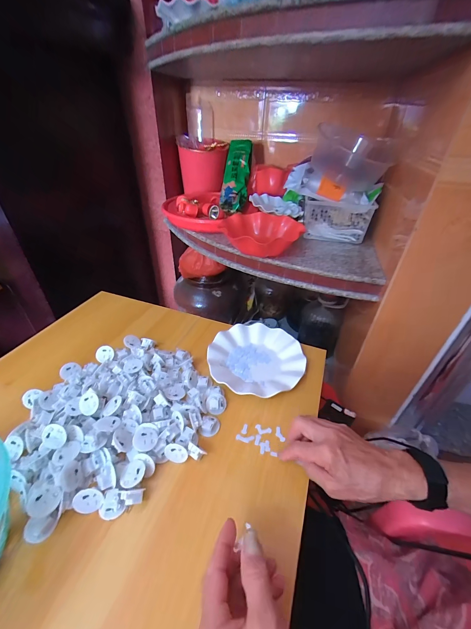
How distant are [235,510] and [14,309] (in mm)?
858

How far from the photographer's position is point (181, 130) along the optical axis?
1.200m

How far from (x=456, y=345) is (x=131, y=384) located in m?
0.753

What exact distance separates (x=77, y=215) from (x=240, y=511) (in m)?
1.451

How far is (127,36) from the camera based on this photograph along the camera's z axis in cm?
76.1

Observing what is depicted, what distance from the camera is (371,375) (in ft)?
2.610

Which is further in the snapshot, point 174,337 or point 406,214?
point 406,214

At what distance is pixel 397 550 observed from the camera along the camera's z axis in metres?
0.347

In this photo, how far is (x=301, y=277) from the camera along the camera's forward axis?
2.308 ft

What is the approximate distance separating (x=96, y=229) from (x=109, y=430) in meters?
1.279

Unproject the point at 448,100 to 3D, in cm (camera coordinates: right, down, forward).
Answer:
(42.2, -42.3, 52.7)

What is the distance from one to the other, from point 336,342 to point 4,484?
1.042 m

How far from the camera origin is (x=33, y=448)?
14.53 inches

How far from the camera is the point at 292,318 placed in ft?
4.450

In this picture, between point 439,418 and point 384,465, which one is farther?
point 439,418

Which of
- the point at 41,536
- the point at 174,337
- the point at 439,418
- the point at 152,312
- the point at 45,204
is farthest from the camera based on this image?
the point at 45,204

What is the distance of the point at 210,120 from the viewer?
116.7 cm

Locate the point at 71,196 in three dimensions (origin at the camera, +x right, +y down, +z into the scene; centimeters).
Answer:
(-76.6, -55.0, 124.1)

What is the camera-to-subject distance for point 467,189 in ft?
1.489

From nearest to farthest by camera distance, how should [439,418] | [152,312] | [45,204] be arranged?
[152,312], [439,418], [45,204]

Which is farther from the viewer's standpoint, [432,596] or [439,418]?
[439,418]

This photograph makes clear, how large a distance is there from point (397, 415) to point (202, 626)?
2.703ft

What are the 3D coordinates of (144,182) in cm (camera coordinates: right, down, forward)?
(-35.8, -51.7, 104.5)
